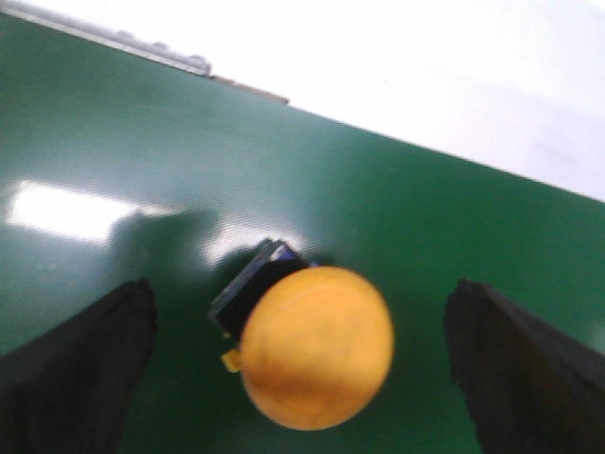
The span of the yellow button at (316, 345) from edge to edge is 4.3 cm.
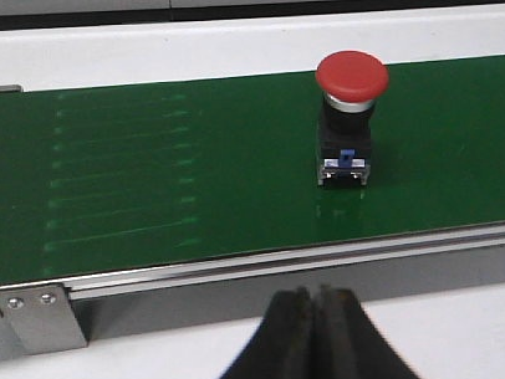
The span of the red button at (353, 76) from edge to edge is 3.6 cm.
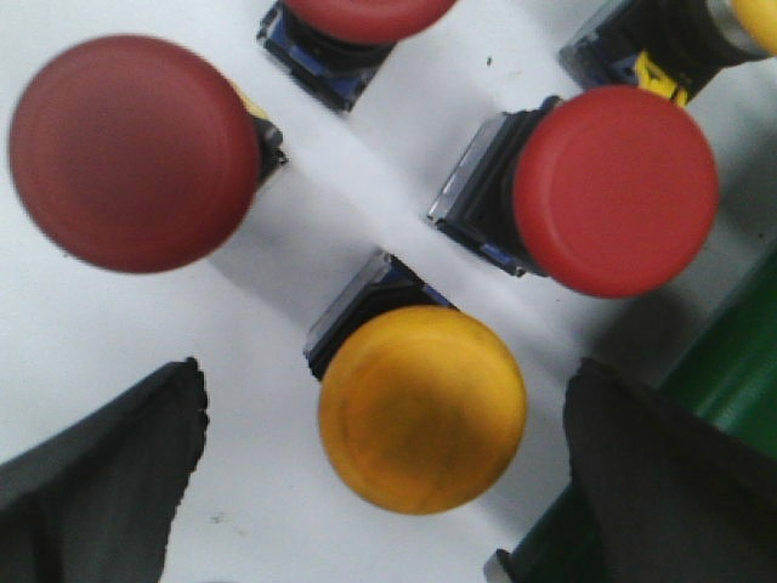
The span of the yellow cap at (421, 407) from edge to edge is 3.7 cm.
